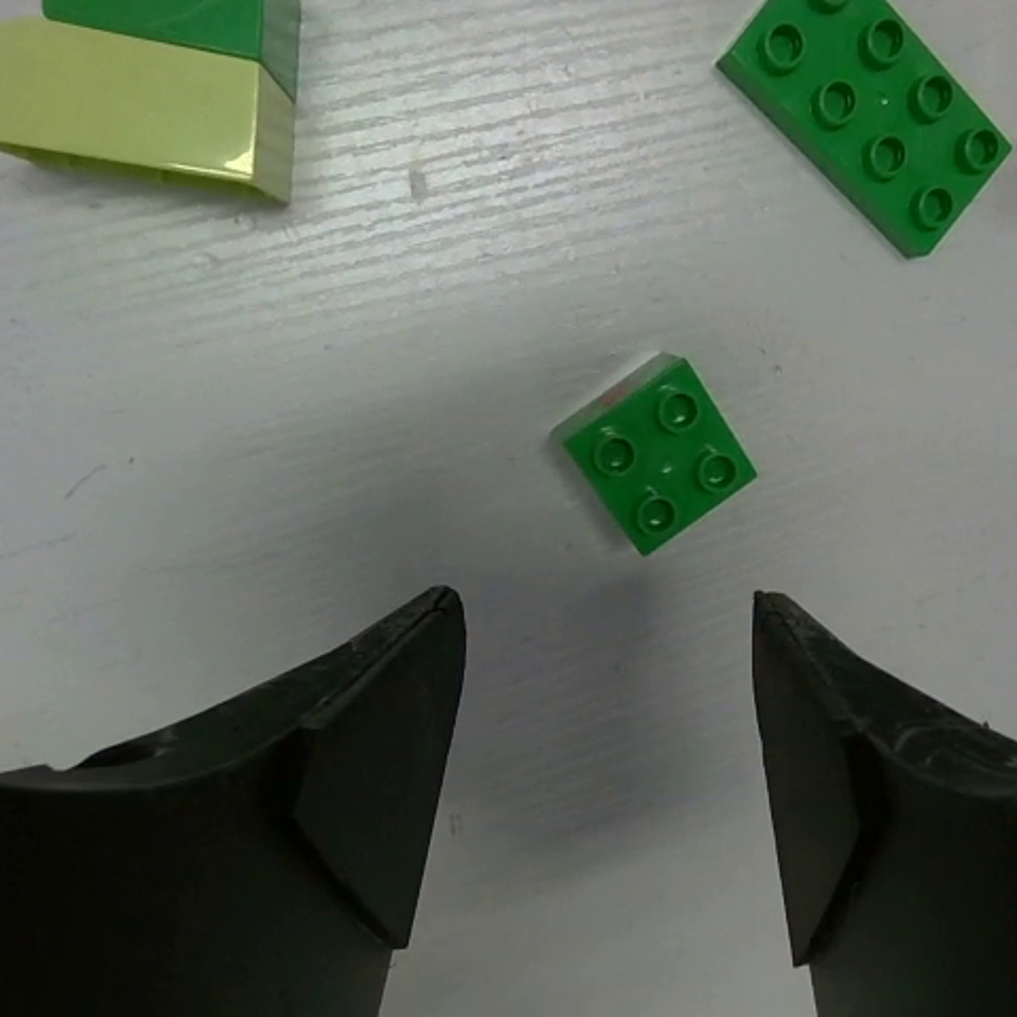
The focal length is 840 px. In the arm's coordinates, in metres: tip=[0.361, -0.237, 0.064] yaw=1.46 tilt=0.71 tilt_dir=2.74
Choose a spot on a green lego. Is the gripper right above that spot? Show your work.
Green lego: at (846, 79)
Spot straight below the gripper: (562, 544)
Offset right in the image ≈ 0.059 m
Offset up in the image ≈ 0.100 m
Image right, in the arm's axes = (cos(yaw), sin(yaw)) = (cos(1.46), sin(1.46)) = (0.111, 0.994)
Image up, in the arm's axes = (-sin(yaw), cos(yaw)) = (-0.994, 0.111)
Move = offset right × image right + offset up × image up = 0.059 × (0.111, 0.994) + 0.100 × (-0.994, 0.111) = (-0.093, 0.070) m
New position = tip + move = (0.361, -0.237) + (-0.093, 0.070) = (0.268, -0.167) m
Length of the move = √((-0.093)² + 0.070²) = 0.116 m
Lined up (within 0.02 m)? 0.116 ≥ 0.02, so no
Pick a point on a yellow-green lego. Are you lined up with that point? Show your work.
Yellow-green lego: at (64, 94)
Spot straight below the gripper: (562, 544)
Offset right in the image ≈ -0.083 m
Offset up in the image ≈ 0.086 m
Image right, in the arm's axes = (cos(yaw), sin(yaw)) = (cos(1.46), sin(1.46)) = (0.111, 0.994)
Image up, in the arm's axes = (-sin(yaw), cos(yaw)) = (-0.994, 0.111)
Move = offset right × image right + offset up × image up = -0.083 × (0.111, 0.994) + 0.086 × (-0.994, 0.111) = (-0.095, -0.073) m
New position = tip + move = (0.361, -0.237) + (-0.095, -0.073) = (0.266, -0.310) m
Length of the move = √((-0.095)² + (-0.073)²) = 0.120 m
Lined up (within 0.02 m)? 0.120 ≥ 0.02, so no
